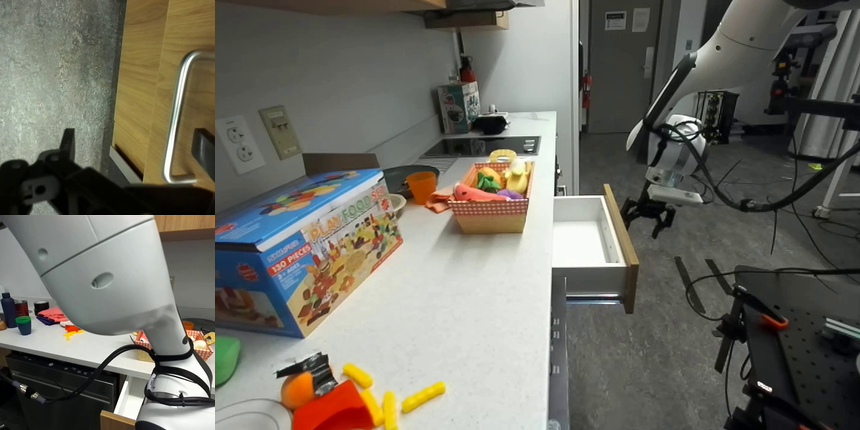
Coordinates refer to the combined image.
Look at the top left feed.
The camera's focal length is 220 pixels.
The estimated depth of point 66,86 from the camera is 34.4 inches.
Relative to the camera, point 93,140 sits at a depth of 38.6 inches.
The distance from the camera to point 115,154 comes out to 32.1 inches.
The distance from the camera to point 114,104 exceeds that to point 126,140 by 7.0 inches.
Point 148,192 is at a depth of 3.7 inches.
The vector from point 126,140 to point 66,86 has a length of 12.5 inches.
Measured from the camera, point 12,151 is 34.3 inches away.
